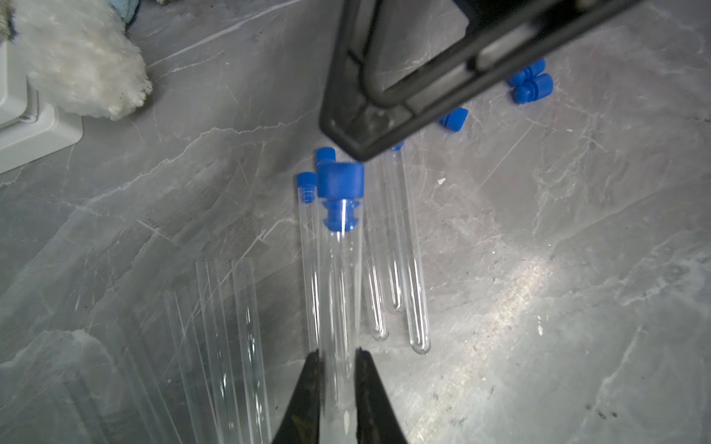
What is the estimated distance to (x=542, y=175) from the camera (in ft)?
0.594

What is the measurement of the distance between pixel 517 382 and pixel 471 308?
50 millimetres

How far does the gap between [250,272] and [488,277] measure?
0.579ft

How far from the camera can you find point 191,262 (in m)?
0.203

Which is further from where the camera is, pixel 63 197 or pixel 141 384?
pixel 63 197

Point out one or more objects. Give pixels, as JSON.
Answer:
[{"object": "blue stopper", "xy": [341, 184]}, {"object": "clear test tube", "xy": [341, 287]}]

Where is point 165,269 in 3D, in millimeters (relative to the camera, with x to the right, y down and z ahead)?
(-150, 37, 204)

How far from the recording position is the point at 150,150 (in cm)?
22.5

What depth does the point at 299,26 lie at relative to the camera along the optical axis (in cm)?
22.8

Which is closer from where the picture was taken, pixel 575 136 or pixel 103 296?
pixel 575 136

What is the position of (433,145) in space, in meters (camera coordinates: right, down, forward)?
(0.067, -0.056, 0.195)

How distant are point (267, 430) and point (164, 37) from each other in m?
0.340

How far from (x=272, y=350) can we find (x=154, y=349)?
3.80 inches

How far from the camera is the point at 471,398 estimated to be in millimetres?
164

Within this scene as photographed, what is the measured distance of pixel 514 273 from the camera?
173mm

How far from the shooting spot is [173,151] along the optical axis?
222 millimetres

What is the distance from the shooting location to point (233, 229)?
0.665 feet

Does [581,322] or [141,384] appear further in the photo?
[141,384]
